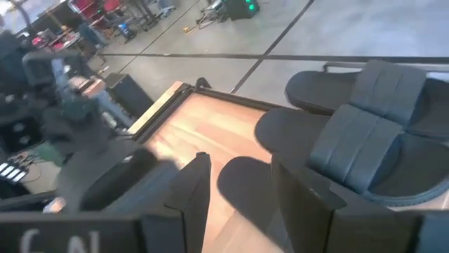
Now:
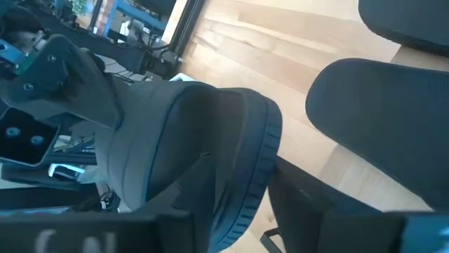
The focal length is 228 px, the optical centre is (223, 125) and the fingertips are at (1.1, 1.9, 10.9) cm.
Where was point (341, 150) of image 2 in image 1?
[236, 215]
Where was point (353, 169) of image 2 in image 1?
[241, 226]
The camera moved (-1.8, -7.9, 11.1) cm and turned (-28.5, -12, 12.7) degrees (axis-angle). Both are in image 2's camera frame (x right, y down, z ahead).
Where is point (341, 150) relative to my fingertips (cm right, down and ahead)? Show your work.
In image 1: (236, 215)
Lens distortion: small
With the camera's turn undone = (236, 215) rotated by (28.5, 12, -12.7) degrees = (290, 88)
Disparity in y = 88 - 150 = -62 px
Pixels from centre = 88 - 125 = -37 px
Depth = (focal length · move down - pixels from centre · move ahead) / disparity = (228 · (-7.9) - (-37) · 11.1) / (-62) = (-1801.2 - (-410.7)) / (-62) = -1390.5 / (-62) = 22.4 cm
Right of the camera = (x - centre x) · depth / focal length = (341 - 223) · 22.4 / 228 = 11.6 cm
Down from the camera = (y - centre y) · depth / focal length = (150 - 125) · 22.4 / 228 = 2.5 cm
From the fingertips = (right, down, depth) - fingertips = (11.6, 2.5, 22.4) - (1.1, 1.9, 10.9) = (10.5, 0.6, 11.5) cm
Between the fingers? no
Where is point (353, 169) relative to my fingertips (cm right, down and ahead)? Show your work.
In image 1: (241, 226)
Lens distortion: small
With the camera's turn undone = (241, 226) rotated by (28.5, 12, -12.7) degrees = (297, 97)
Disparity in y = 97 - 169 = -72 px
Pixels from centre = 97 - 125 = -28 px
Depth = (focal length · move down - pixels from centre · move ahead) / disparity = (228 · (-7.9) - (-28) · 11.1) / (-72) = (-1801.2 - (-310.8)) / (-72) = -1490.4 / (-72) = 20.7 cm
Right of the camera = (x - centre x) · depth / focal length = (353 - 223) · 20.7 / 228 = 11.8 cm
Down from the camera = (y - centre y) · depth / focal length = (169 - 125) · 20.7 / 228 = 4.0 cm
From the fingertips = (right, down, depth) - fingertips = (11.8, 4.0, 20.7) - (1.1, 1.9, 10.9) = (10.7, 2.1, 9.8) cm
Between the fingers? no
